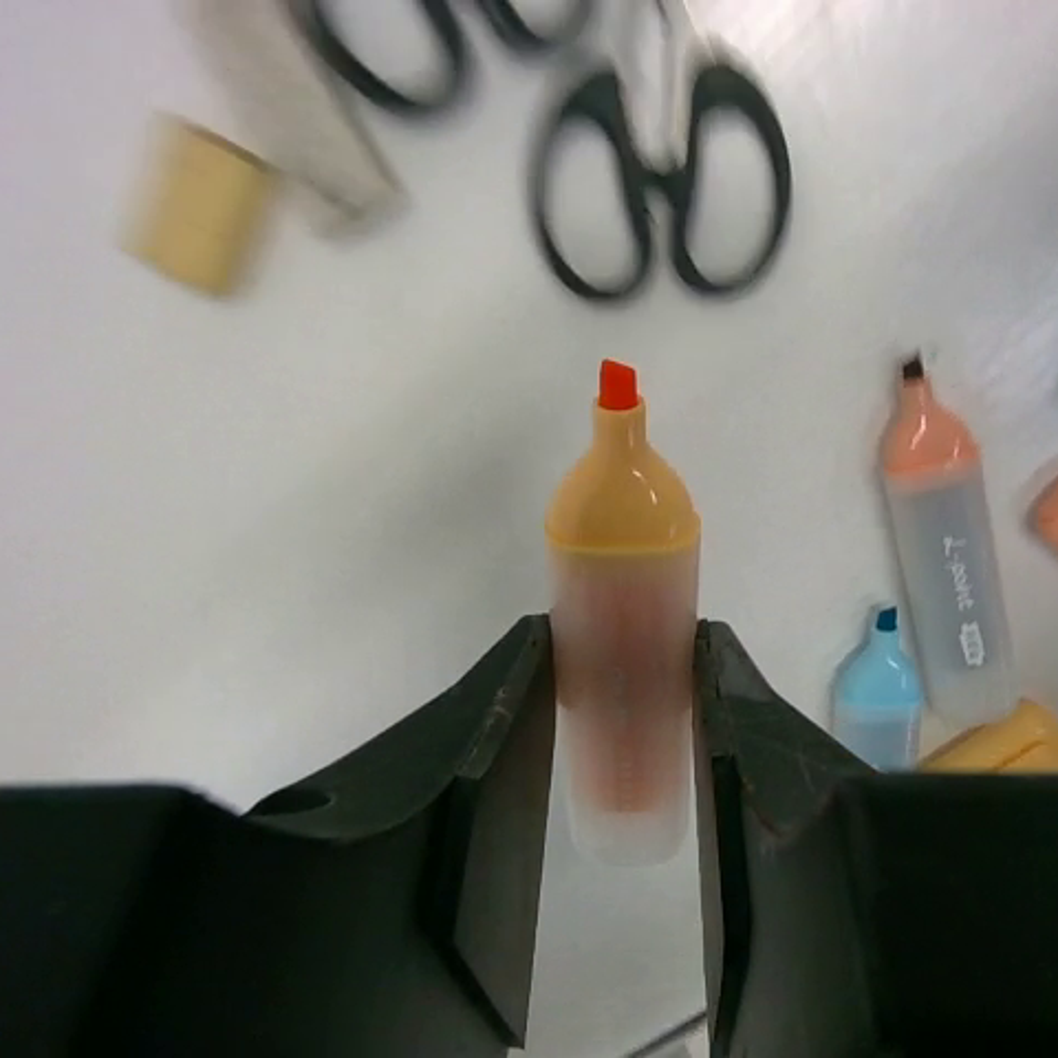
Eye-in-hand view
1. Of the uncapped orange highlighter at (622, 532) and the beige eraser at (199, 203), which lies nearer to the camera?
The uncapped orange highlighter.
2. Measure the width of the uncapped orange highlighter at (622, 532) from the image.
Approx. 0.9 inches.
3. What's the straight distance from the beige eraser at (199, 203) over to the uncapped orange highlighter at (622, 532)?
Approx. 5.5 inches.
